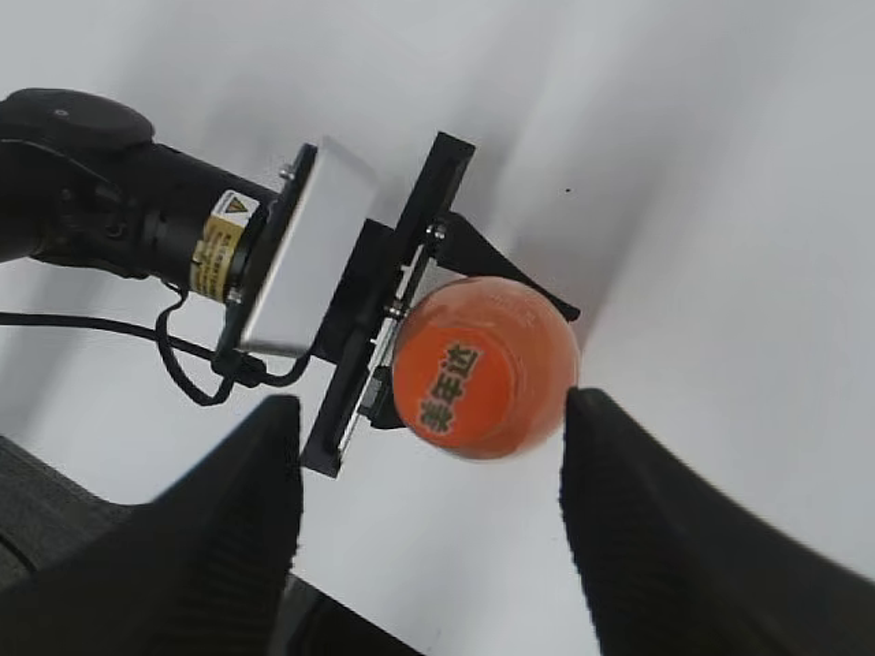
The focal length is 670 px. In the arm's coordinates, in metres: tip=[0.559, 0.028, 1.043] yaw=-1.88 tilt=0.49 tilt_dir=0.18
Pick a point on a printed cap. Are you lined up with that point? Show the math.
Printed cap: at (451, 373)
Spot straight below the gripper: (470, 411)
Error right in the picture ≈ -0.005 m
Error up in the picture ≈ 0.009 m
Picture right, in the arm's axes = (cos(yaw), sin(yaw)) = (cos(-1.88), sin(-1.88)) = (-0.304, -0.953)
Picture up, in the arm's axes = (-sin(yaw), cos(yaw)) = (0.953, -0.304)
Move = error right × picture right + error up × picture up = -0.005 × (-0.304, -0.953) + 0.009 × (0.953, -0.304) = (0.010, 0.002) m
Target = tip + move = (0.559, 0.028) + (0.010, 0.002) = (0.569, 0.030) m
Length of the move = √(0.010² + 0.002²) = 0.010 m
Lined up (within 0.02 m)? 0.010 < 0.02, so yes
